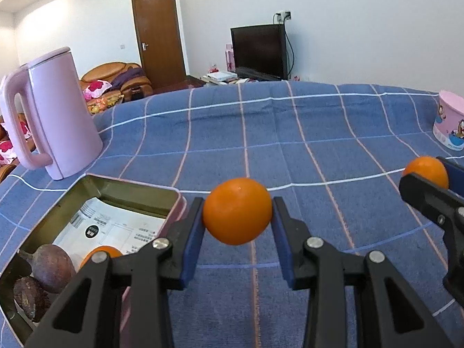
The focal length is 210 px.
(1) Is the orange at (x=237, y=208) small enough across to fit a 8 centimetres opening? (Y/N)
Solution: Y
